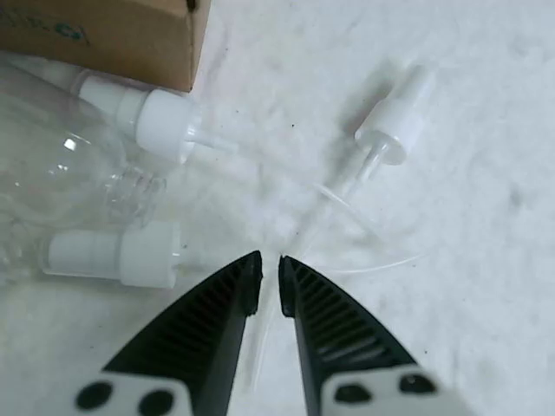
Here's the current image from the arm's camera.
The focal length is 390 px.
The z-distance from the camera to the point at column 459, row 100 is 18.5 centimeters.
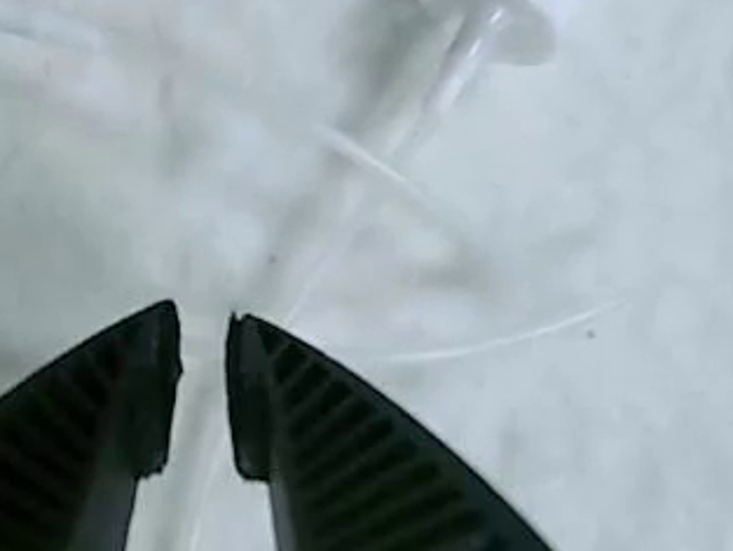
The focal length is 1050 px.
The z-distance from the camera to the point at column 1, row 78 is 14.4 centimeters.
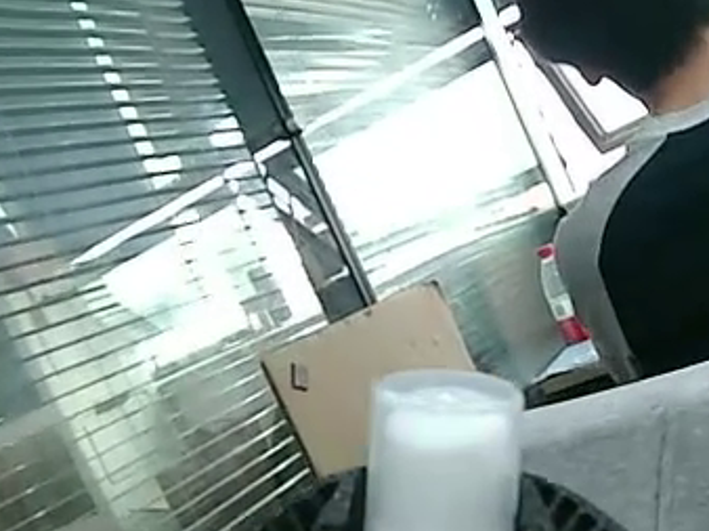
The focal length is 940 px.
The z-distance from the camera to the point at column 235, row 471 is 90.8 centimeters.
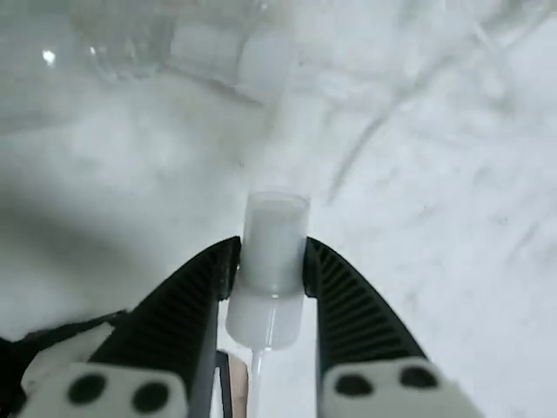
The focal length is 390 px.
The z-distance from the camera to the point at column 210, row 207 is 17.3 centimeters.
